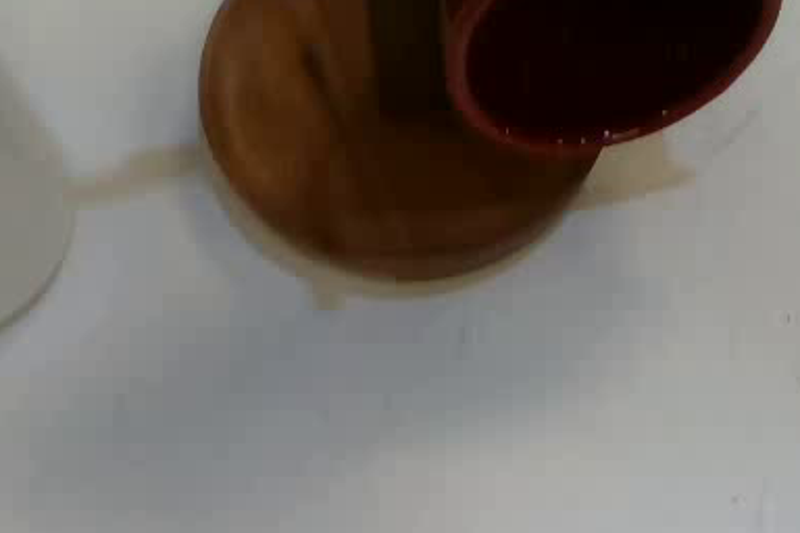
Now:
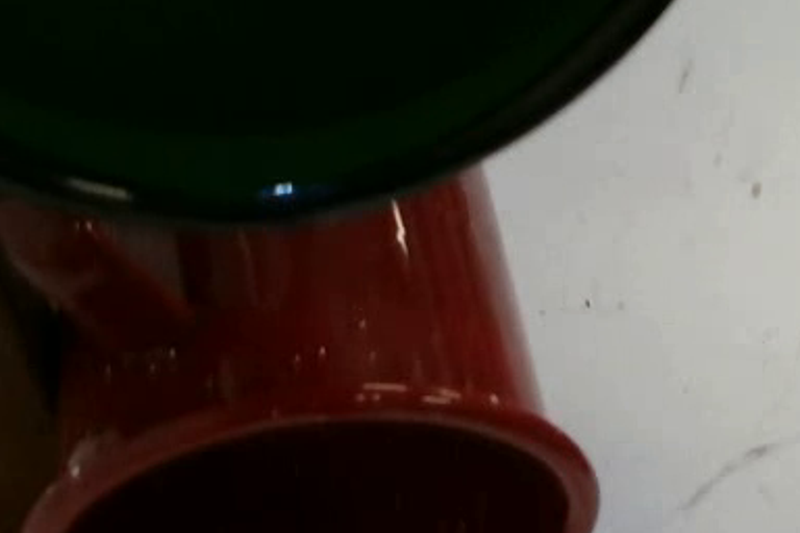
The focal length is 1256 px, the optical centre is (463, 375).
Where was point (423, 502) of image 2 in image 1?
[653, 38]
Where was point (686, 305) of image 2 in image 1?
out of view
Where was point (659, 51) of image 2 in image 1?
out of view
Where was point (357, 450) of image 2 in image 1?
[605, 12]
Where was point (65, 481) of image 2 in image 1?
out of view
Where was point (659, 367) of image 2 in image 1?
out of view
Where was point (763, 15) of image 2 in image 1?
out of view
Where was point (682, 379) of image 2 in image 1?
out of view
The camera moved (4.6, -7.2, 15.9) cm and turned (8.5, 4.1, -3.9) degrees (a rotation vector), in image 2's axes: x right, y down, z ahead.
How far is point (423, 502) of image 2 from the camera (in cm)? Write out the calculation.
Match in image 1: (653, 38)
Lens distortion: small
Without the rotation = (653, 38) rotated by (-8.5, -4.1, 3.9) degrees = (573, 243)
Parallax in y = 243 - 502 = -259 px
Pixels from centre = 243 - 375 = -132 px
Depth = (focal length * move down - pixels from centre * move ahead) / parallax = (1256 * (-7.2) - (-132) * 15.9) / (-259) = (-9043.2 - (-2098.8)) / (-259) = -6944.4 / (-259) = 26.8 cm
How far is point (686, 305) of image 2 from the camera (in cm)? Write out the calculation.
Match in image 1: out of view, so can't triangulate
Depth by eye ~ 35.2 cm
